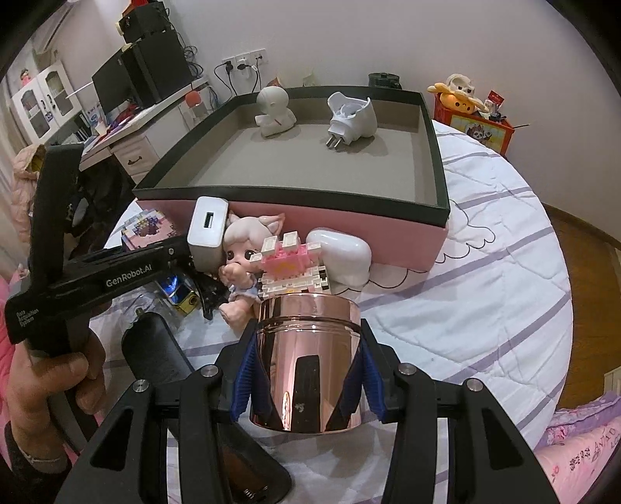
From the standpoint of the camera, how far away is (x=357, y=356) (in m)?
0.09

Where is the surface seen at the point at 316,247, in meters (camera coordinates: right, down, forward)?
(0.006, -0.011, 0.138)

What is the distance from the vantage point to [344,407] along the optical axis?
80 millimetres

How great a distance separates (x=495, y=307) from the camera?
0.13m

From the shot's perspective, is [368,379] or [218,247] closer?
[368,379]

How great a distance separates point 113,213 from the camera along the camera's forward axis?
1.26 meters

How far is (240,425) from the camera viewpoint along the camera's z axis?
4.73 inches

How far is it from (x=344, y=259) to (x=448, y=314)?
8.2 cm

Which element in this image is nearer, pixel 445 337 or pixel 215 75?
pixel 445 337

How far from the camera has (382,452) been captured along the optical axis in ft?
0.33

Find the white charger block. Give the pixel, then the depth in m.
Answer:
(208,233), 0.146 m

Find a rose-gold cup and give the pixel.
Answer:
(307, 357)

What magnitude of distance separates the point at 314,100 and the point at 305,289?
286mm

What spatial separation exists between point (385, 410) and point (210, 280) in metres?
0.15

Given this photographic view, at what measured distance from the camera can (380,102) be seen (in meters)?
0.25

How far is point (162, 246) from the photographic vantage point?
0.13 m

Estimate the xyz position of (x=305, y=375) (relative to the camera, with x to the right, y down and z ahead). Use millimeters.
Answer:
(0, 40, 81)

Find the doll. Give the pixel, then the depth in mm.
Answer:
(243, 256), 150 mm

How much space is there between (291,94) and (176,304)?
31.2 centimetres

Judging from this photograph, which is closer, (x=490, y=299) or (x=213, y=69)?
(x=490, y=299)
